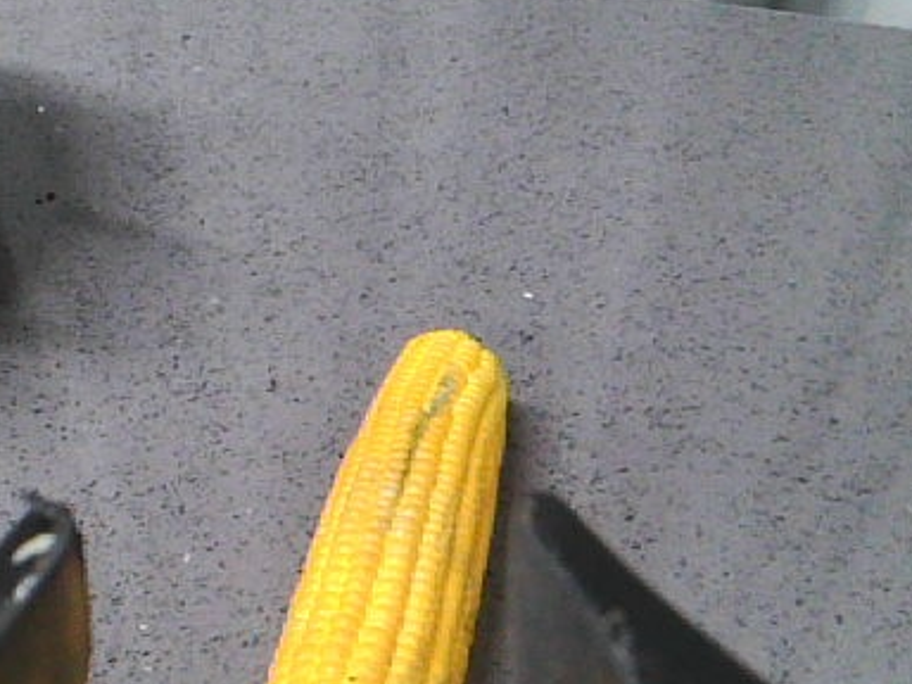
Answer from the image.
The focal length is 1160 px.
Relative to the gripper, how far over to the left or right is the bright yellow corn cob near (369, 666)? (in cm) Right: 2.0 cm.
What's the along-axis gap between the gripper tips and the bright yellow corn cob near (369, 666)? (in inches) 5.1 in.
